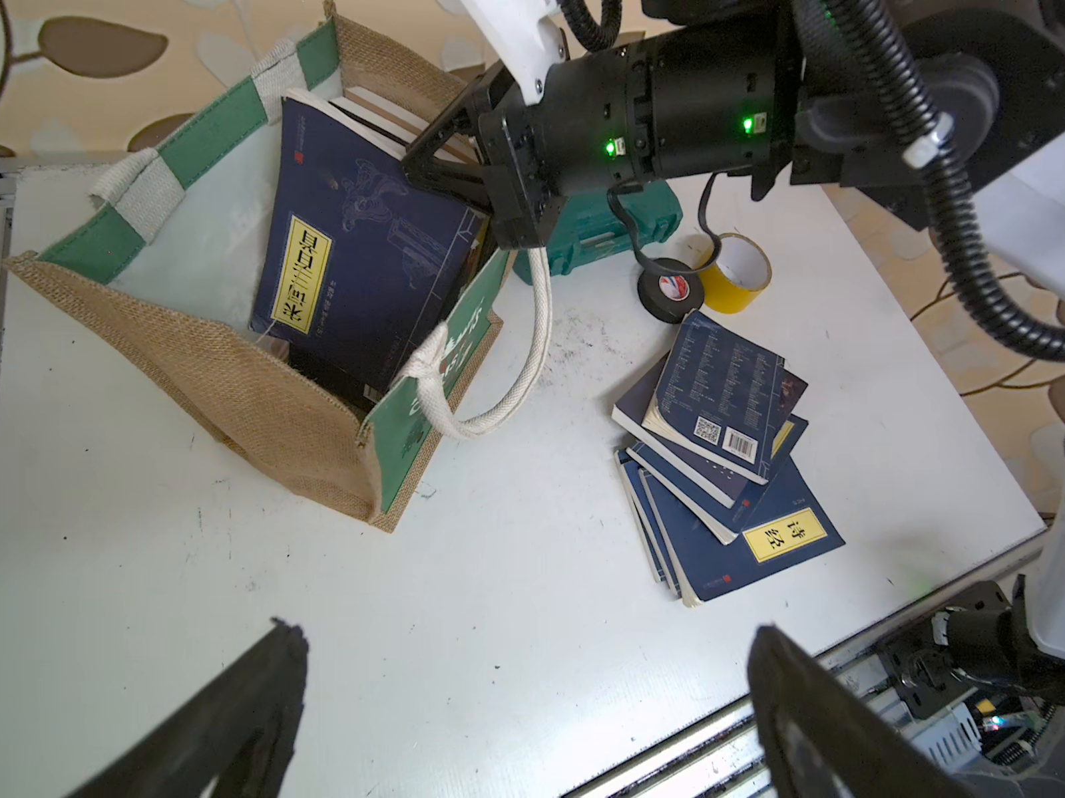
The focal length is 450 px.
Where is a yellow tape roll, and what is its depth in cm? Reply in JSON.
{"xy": [736, 280], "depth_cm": 59.9}
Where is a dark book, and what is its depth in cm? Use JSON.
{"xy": [372, 245], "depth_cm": 32.7}
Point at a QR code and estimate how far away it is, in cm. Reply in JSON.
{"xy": [705, 430], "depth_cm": 45.6}
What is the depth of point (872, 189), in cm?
18.1
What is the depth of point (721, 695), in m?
0.419
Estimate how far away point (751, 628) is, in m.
0.449
